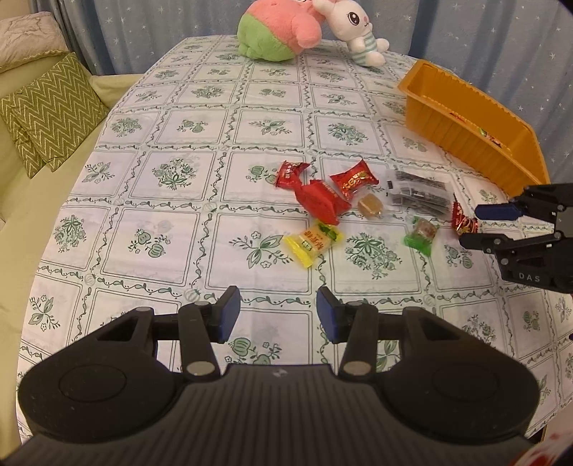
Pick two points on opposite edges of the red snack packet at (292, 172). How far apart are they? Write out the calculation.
True span ≈ 2.6 cm
Edge pixels: (288, 188), (295, 162)
Span in the image = sqrt((295 - 288)^2 + (188 - 162)^2) = 27 px
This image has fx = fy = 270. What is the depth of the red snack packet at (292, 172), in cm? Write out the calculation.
Distance from the camera = focal length * true span / span in the image = 270 * 2.6 / 27 = 26.0 cm
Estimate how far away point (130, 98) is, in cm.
35.6
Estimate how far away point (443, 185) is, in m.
0.258
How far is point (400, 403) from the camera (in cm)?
4.5
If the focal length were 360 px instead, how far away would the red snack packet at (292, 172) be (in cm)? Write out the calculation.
Distance from the camera = focal length * true span / span in the image = 360 * 2.6 / 27 = 34.7 cm
